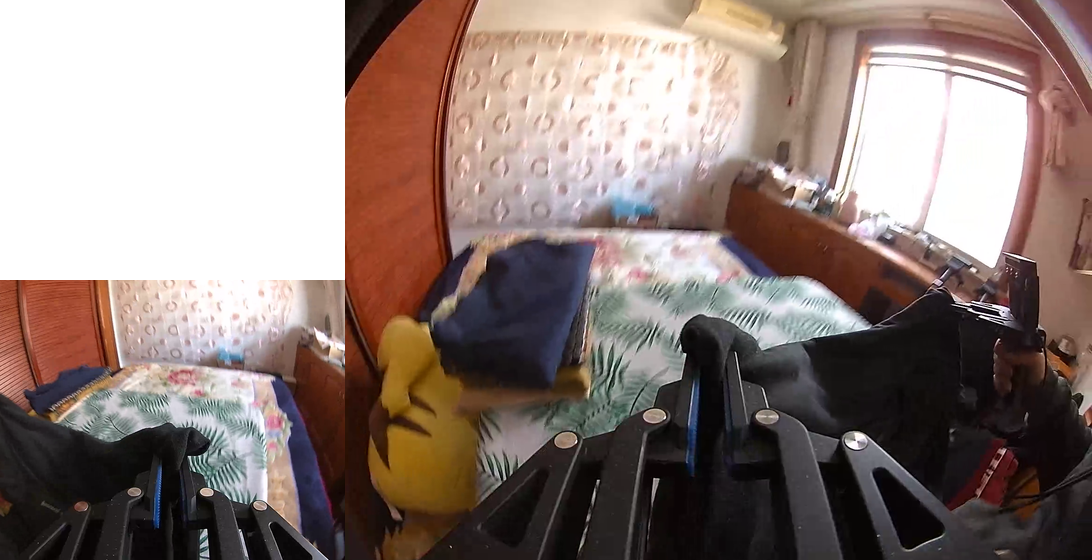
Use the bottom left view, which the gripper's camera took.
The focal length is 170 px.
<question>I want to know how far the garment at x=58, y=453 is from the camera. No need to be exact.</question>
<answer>17 cm</answer>
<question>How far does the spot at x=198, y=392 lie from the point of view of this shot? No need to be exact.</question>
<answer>111 cm</answer>
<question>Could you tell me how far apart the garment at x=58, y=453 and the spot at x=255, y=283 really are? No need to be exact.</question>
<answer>216 cm</answer>
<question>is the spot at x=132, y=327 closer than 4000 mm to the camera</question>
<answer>yes</answer>
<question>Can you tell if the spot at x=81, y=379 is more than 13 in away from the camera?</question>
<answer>yes</answer>
